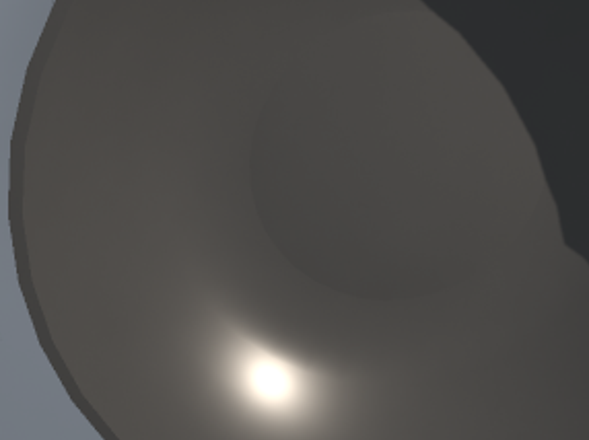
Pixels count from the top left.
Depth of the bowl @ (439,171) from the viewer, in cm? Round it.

26 cm.

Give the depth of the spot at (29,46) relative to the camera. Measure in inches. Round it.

10 in.

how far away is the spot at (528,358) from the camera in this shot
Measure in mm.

265 mm.

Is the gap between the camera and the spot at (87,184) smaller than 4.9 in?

No.

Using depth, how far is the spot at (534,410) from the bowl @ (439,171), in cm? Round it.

7 cm.

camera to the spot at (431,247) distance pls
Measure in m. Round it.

0.26 m.

